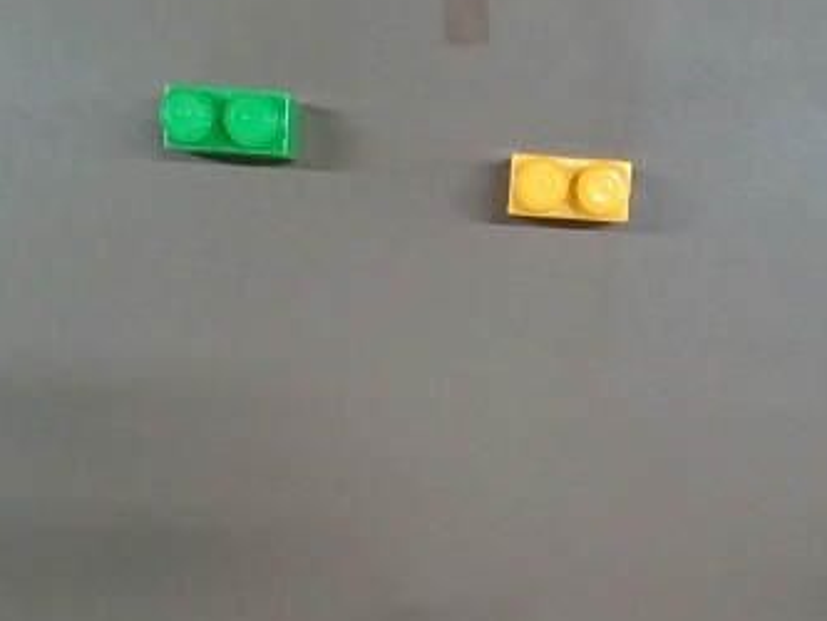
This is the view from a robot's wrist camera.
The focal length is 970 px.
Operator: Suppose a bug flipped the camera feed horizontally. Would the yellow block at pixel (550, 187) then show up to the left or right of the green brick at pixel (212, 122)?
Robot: left
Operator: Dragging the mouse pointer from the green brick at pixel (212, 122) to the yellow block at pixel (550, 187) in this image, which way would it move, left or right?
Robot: right
